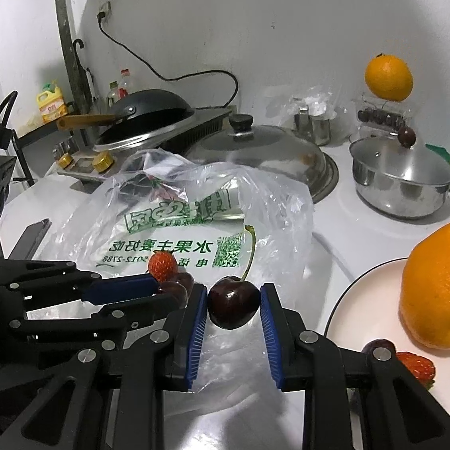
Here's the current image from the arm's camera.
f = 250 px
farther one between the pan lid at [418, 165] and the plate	the pan lid
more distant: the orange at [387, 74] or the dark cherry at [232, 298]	the orange
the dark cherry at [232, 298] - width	2.5 centimetres
